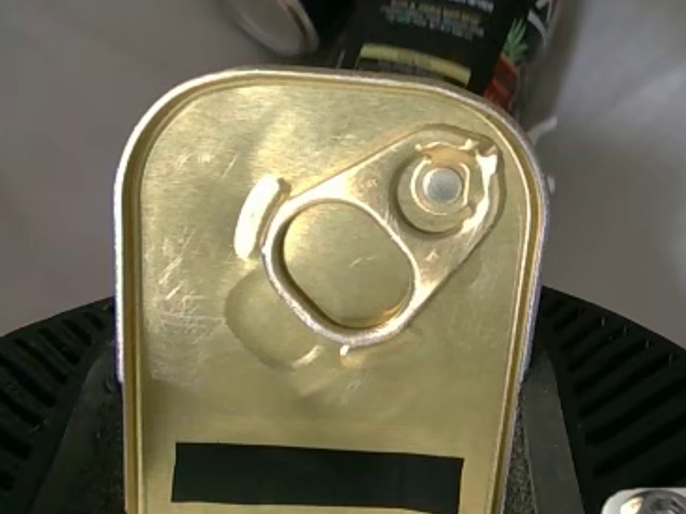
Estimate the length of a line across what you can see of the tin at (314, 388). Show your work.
Physical size ≈ 5.2 cm
Edges: (124, 388), (518, 388)
Size in the image = 518 - 124 = 394 px
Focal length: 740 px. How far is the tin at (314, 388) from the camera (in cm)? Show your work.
Depth = focal length · physical size / size in the image = 740 · 5.2 / 394 = 9.8 cm
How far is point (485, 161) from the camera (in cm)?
9.3
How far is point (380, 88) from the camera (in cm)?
9.2
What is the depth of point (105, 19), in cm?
30.9
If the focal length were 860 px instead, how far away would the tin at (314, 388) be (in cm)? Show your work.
Depth = focal length · physical size / size in the image = 860 · 5.2 / 394 = 11.4 cm
